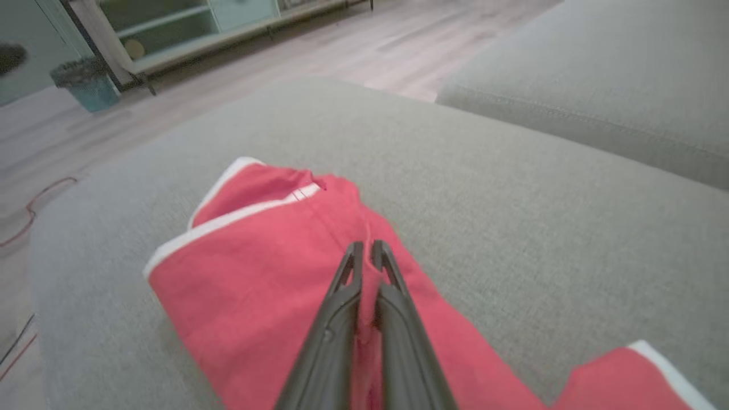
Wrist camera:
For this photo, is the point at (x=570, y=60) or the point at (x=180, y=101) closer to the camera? point at (x=570, y=60)
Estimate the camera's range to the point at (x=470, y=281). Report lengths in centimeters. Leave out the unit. 17.3
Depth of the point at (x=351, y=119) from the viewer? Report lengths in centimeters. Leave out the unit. 34.7
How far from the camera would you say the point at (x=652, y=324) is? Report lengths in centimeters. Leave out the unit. 14.1
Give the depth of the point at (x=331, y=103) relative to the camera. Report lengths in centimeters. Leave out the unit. 39.3
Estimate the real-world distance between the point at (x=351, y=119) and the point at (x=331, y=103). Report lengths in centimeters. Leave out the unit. 6.7
